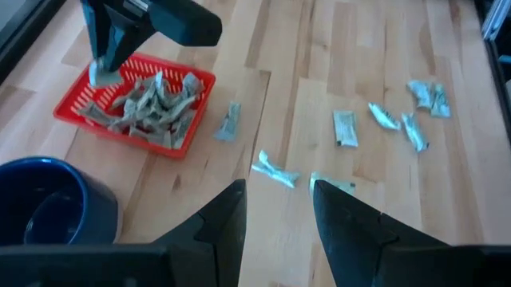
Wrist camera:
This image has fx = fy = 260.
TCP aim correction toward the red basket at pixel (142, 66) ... Left 16.0 cm / up 3.9 cm
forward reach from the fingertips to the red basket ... 25.0 cm
